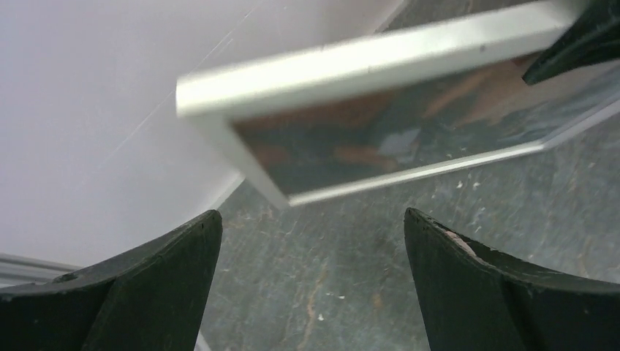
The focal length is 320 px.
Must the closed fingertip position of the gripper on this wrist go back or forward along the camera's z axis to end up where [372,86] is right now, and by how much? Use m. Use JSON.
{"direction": "forward", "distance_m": 0.053}

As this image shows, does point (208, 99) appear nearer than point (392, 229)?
Yes

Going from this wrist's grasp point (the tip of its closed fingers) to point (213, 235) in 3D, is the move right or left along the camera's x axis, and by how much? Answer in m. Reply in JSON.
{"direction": "left", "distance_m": 0.042}

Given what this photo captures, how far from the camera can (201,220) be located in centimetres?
12.5

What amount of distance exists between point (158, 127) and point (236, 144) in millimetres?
352

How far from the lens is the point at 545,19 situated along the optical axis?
0.18 meters

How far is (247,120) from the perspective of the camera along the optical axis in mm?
211

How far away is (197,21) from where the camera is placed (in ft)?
1.57

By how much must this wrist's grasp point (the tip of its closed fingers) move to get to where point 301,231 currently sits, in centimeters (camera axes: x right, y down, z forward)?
(-2.3, 8.3, 43.9)

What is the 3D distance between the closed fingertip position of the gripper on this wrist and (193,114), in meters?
0.10

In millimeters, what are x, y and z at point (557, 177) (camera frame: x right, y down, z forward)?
(368, 1, 475)

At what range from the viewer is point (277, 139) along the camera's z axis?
25.3 cm

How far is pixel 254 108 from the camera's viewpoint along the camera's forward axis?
199 millimetres

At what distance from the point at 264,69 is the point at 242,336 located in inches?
19.84

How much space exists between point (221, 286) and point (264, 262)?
96mm

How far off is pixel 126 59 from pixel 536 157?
634mm

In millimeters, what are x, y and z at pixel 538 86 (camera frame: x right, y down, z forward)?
(193, -78, 271)

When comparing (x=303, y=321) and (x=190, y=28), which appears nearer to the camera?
(x=190, y=28)

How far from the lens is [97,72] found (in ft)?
1.40

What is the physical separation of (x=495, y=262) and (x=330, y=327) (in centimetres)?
47.2

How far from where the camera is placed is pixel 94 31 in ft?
1.31

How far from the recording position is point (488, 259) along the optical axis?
3.34 inches

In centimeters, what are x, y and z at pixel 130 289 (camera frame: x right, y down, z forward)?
(-4.4, 2.7, 7.5)

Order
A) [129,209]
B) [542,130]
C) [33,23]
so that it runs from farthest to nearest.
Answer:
[129,209]
[542,130]
[33,23]

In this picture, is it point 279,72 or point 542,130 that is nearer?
point 279,72

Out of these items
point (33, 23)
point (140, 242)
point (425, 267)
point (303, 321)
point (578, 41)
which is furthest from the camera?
point (140, 242)

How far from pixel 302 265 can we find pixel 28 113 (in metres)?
0.45
